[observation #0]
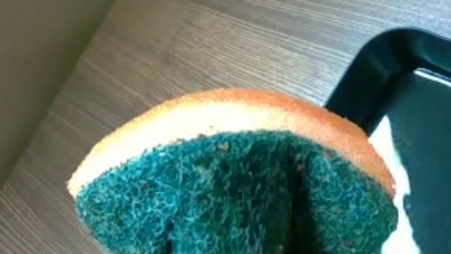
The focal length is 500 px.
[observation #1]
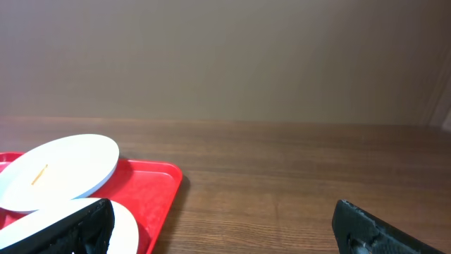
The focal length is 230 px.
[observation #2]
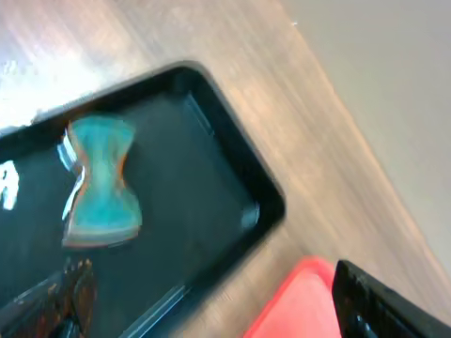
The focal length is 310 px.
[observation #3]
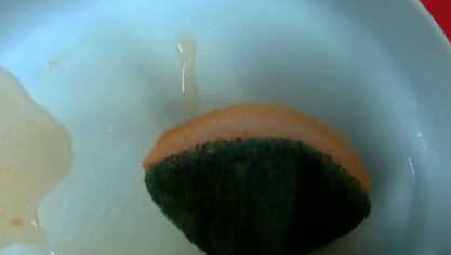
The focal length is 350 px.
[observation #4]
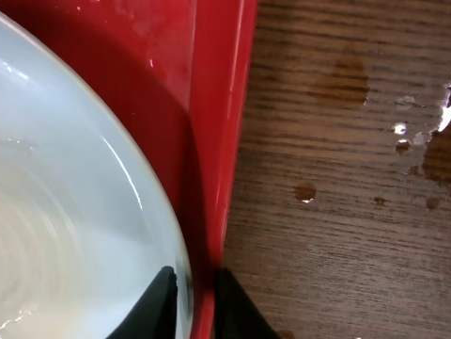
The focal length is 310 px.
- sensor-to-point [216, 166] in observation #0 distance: 0.066 metres
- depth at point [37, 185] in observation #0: 0.446 metres
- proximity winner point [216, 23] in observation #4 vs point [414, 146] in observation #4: point [216, 23] in observation #4
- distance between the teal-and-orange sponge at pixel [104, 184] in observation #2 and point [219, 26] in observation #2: 0.270 metres
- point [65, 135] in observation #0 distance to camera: 0.447 metres
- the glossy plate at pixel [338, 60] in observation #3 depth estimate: 0.105 metres
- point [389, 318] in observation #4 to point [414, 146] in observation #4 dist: 0.071 metres
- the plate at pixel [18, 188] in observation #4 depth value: 0.095 metres
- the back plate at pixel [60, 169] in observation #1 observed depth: 0.408 metres
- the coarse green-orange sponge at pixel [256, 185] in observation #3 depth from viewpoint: 0.072 metres
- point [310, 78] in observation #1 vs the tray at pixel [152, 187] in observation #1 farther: point [310, 78] in observation #1
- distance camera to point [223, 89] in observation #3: 0.100 metres
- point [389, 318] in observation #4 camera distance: 0.127 metres
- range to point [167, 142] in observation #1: 0.522 metres
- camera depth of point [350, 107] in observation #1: 0.596 metres
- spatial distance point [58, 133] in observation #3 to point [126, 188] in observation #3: 0.022 metres
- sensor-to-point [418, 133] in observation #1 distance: 0.565 metres
